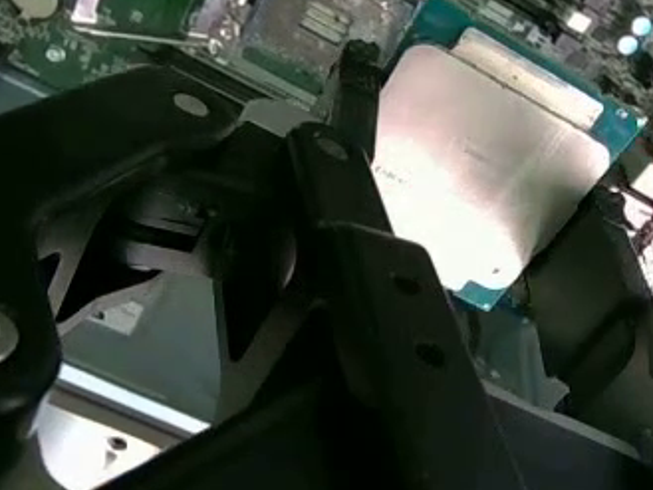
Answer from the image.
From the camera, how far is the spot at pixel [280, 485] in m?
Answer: 0.07 m
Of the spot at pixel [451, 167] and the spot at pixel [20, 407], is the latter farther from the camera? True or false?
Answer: False
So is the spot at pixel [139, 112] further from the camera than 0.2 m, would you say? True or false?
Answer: False
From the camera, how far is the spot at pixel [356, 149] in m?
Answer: 0.11 m
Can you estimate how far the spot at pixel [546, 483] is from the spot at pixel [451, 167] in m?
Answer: 0.07 m
